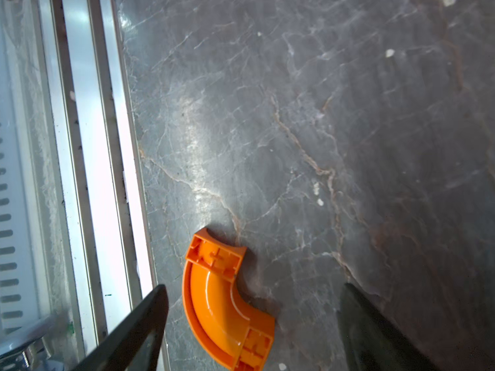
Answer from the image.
[request] Estimate the left/right move needed to align the gripper with the orange lego @ x=232, y=329. Give it in centimetres.
[reply] 1.1 centimetres to the left
[request] What's the along-axis gap between the gripper tips and the orange lego @ x=232, y=329? Give it in centimetres.
[reply] about 1.6 centimetres
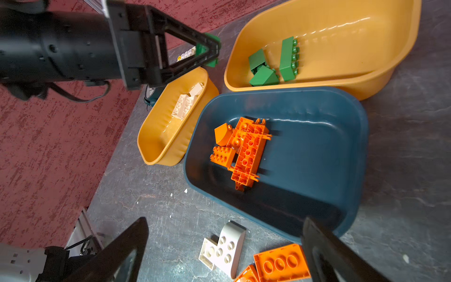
[request] Estimate the left/right move needed to align the gripper with the yellow tray @ x=356, y=36. Give it in centimetres.
[reply] 20.7 centimetres to the right
[request] What's the along-axis gap between the gripper tips and the yellow tray @ x=356, y=36? Give it in centimetres.
[reply] about 22.5 centimetres
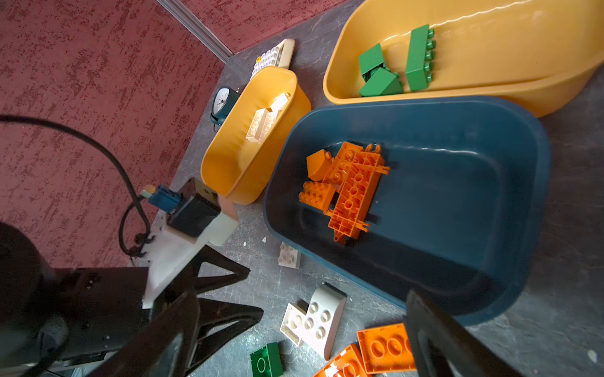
[request] Estimate the left/right move needed to align the gripper with the white block @ x=290, y=255. Give it in centimetres.
[reply] 1.3 centimetres to the left
[request] What's the along-axis gap between the gripper tips and the yellow tray @ x=521, y=51? Give it in centimetres.
[reply] about 18.6 centimetres
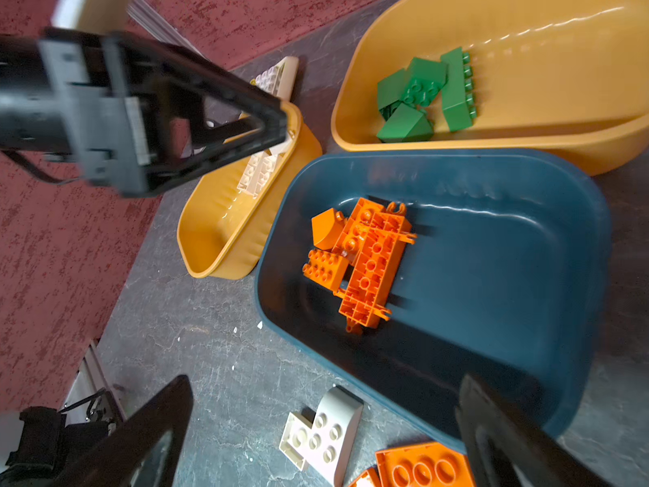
[request] Estimate the left/right move needed to align the gripper with the yellow tray @ x=586, y=72. Give it in centimetres.
[reply] 20.6 centimetres to the right
[request] What's the along-axis gap between the gripper tips and the green brick @ x=459, y=110? Give it in centimetres.
[reply] about 20.1 centimetres
